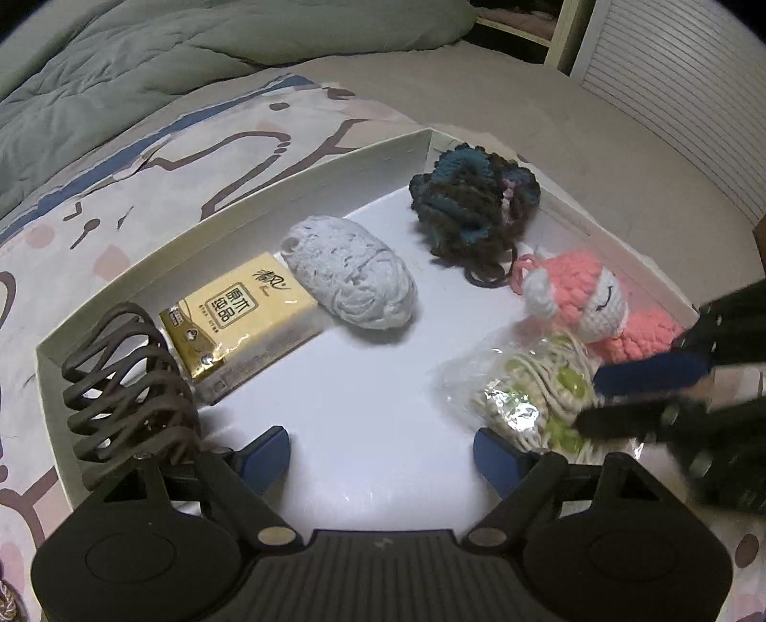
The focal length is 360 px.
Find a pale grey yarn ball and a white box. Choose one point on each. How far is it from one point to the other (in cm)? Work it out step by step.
Pale grey yarn ball: at (344, 266), depth: about 17.0 cm
White box: at (378, 452), depth: about 16.4 cm
Offset across the image: about 9.0 cm
Depth offset = 17.0 - 16.4 = 0.6 cm
Total distance = sqrt(offset across the image^2 + depth offset^2) = sqrt(9.0^2 + 0.6^2) = 9.0 cm
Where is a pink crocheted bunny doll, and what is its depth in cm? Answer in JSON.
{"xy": [573, 290], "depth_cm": 17.6}
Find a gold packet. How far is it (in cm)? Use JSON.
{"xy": [230, 329], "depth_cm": 16.1}
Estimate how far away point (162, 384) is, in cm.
12.5
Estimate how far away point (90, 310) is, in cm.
13.8
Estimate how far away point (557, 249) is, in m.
0.236
